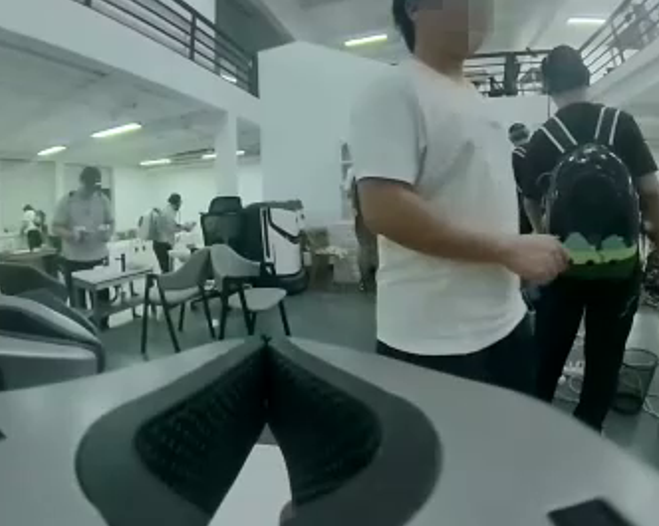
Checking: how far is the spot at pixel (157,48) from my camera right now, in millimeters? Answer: 2577
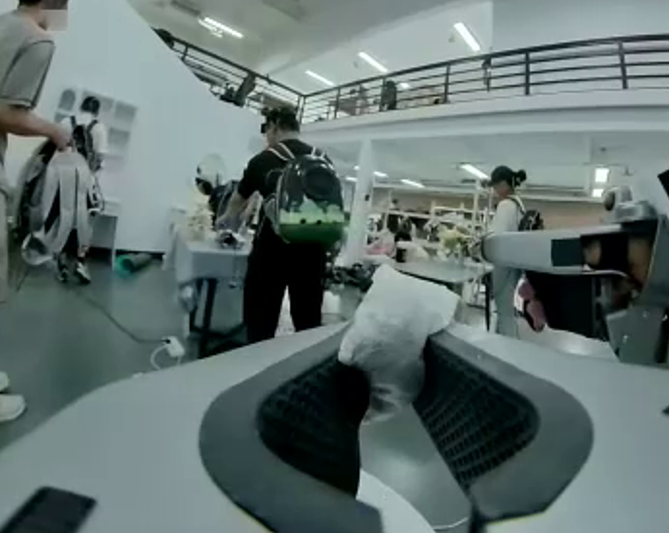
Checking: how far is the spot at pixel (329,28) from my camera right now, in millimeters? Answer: 6394
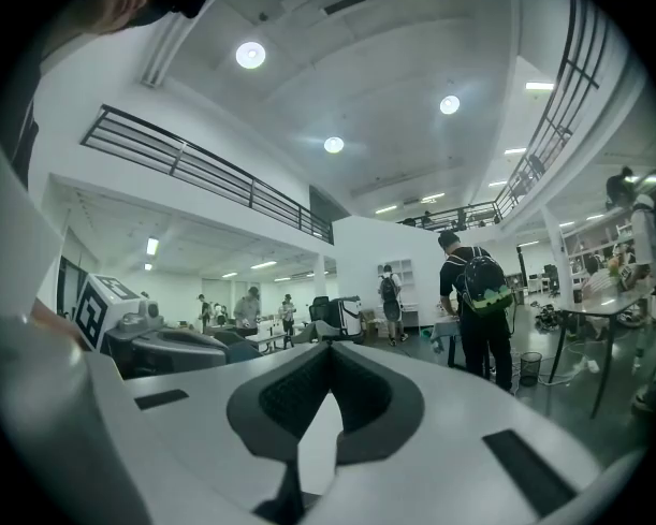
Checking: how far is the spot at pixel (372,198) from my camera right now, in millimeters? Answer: 8728
